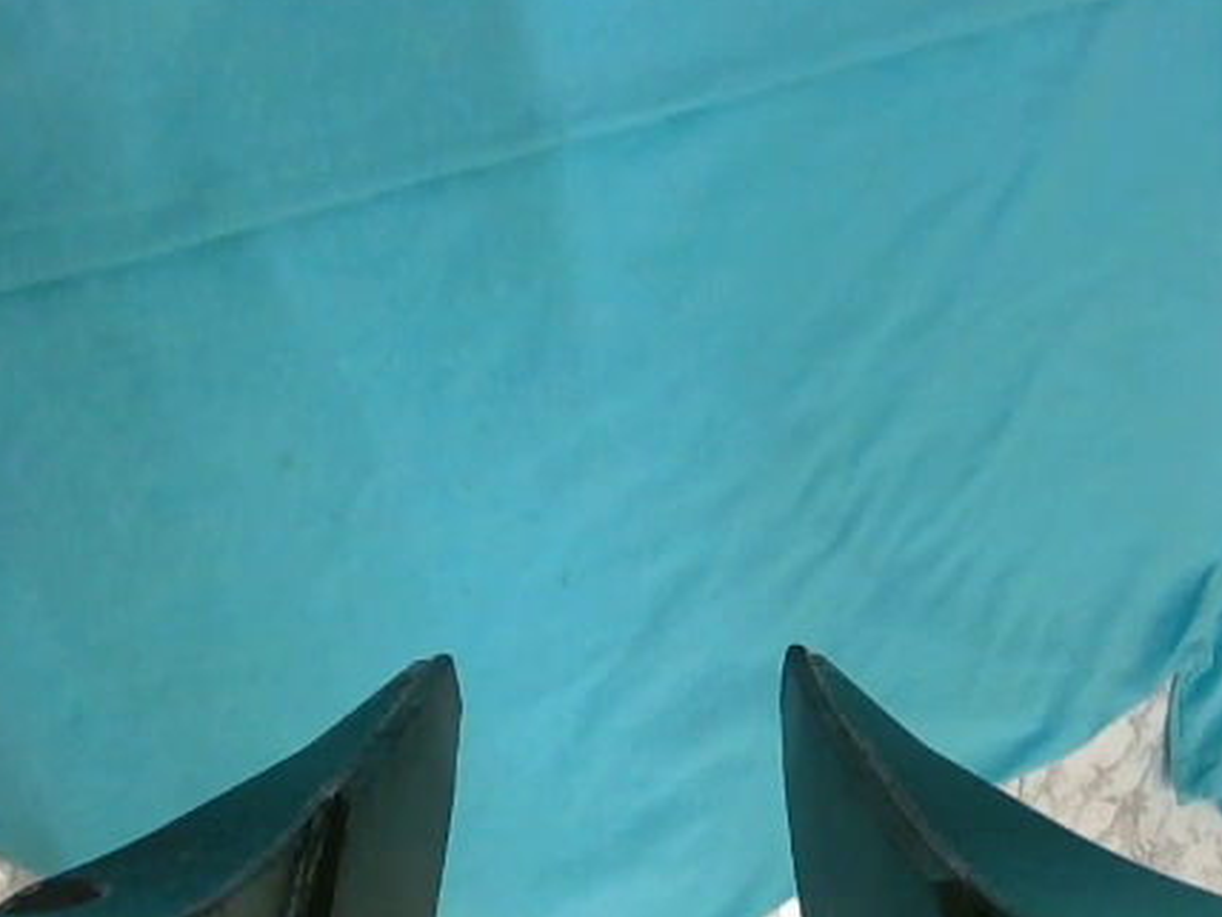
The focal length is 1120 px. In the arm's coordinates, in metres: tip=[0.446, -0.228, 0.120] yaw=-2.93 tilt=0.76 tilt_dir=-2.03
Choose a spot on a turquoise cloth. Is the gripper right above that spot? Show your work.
Turquoise cloth: pixel (603, 275)
Spot straight below the gripper: (365, 497)
Offset right in the picture ≈ 0.056 m
Offset up in the picture ≈ 0.043 m
Picture right, in the arm's axes = (cos(yaw), sin(yaw)) = (cos(-2.93), sin(-2.93)) = (-0.978, -0.210)
Picture up, in the arm's axes = (-sin(yaw), cos(yaw)) = (0.210, -0.978)
Move = offset right · picture right + offset up · picture up = 0.056 · (-0.978, -0.210) + 0.043 · (0.210, -0.978) = (-0.046, -0.054) m
New position = tip + move = (0.446, -0.228) + (-0.046, -0.054) = (0.400, -0.282) m
Length of the move = √((-0.046)² + (-0.054)²) = 0.071 m
Lined up (within 0.02 m)? 0.071 ≥ 0.02, so no
